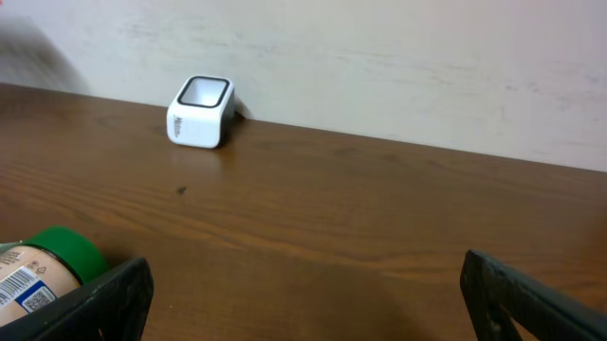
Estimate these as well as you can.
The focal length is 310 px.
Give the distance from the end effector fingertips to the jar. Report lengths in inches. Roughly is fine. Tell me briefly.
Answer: 8 inches in a straight line.
